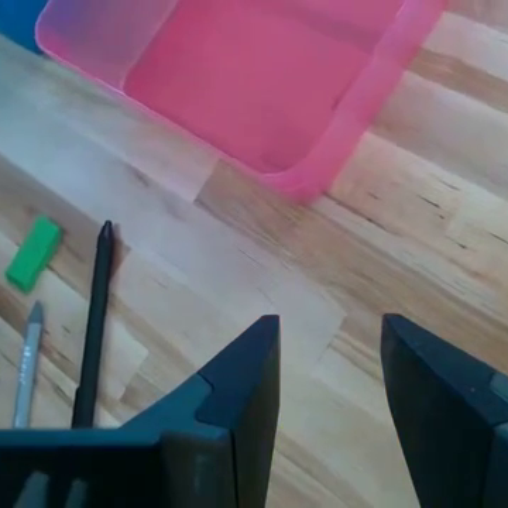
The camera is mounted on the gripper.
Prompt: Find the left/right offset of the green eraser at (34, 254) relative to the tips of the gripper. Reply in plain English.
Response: I need to move sideways to line up with the green eraser at (34, 254), and the move is 182 millimetres to the left.

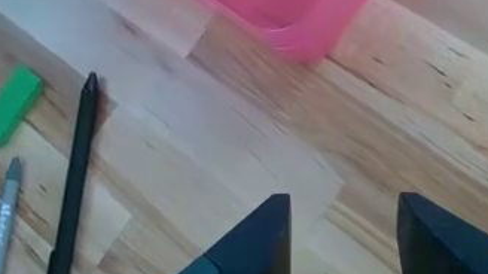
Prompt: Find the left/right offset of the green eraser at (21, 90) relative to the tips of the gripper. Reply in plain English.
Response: I need to move sideways to line up with the green eraser at (21, 90), and the move is 185 millimetres to the left.

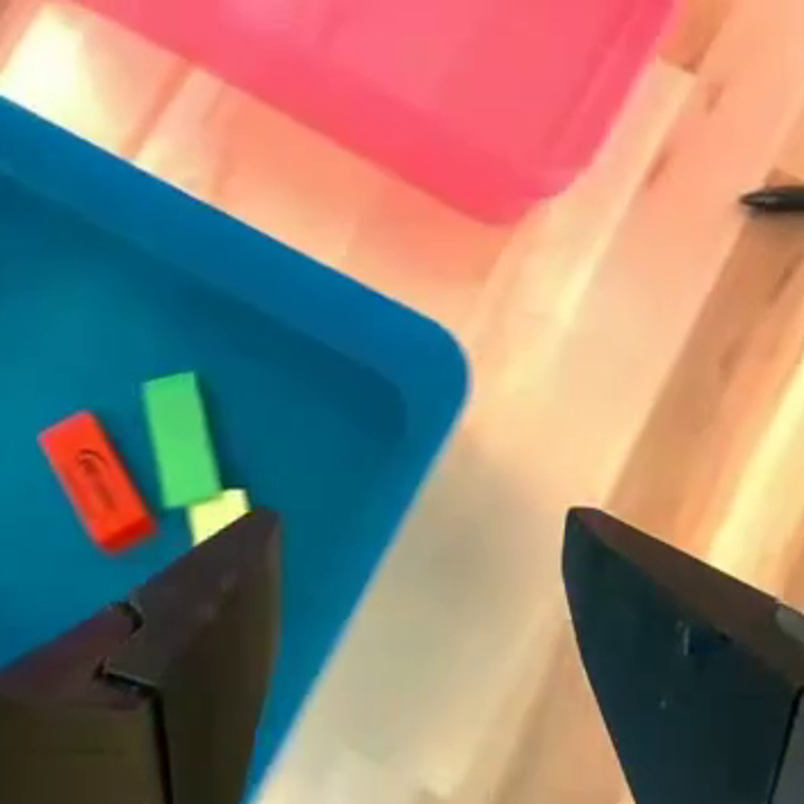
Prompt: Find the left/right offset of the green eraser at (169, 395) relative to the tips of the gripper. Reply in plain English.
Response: I need to move sideways to line up with the green eraser at (169, 395), and the move is 84 millimetres to the left.

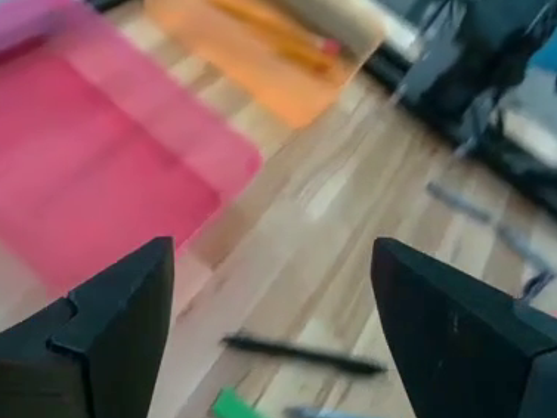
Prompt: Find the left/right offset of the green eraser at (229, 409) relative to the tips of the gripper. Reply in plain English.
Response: I need to move sideways to line up with the green eraser at (229, 409), and the move is 17 millimetres to the left.

